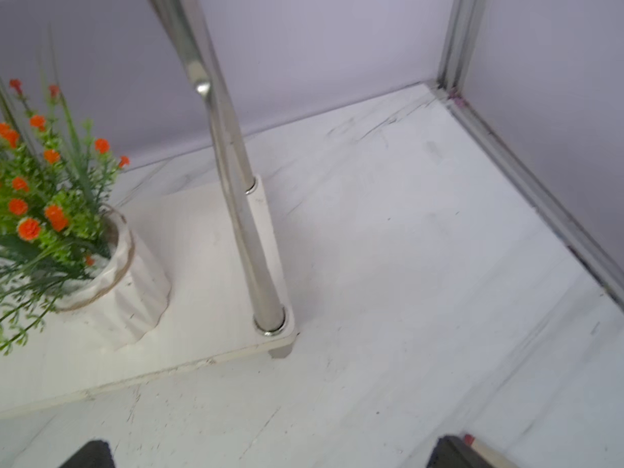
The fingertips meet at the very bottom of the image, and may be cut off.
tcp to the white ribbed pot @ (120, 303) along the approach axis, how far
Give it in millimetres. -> 167 millimetres.
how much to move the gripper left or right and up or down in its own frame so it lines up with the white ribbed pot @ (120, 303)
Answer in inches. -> To line the gripper up with the white ribbed pot @ (120, 303) in its own frame, it should move 4.7 inches to the left and 2.4 inches down.
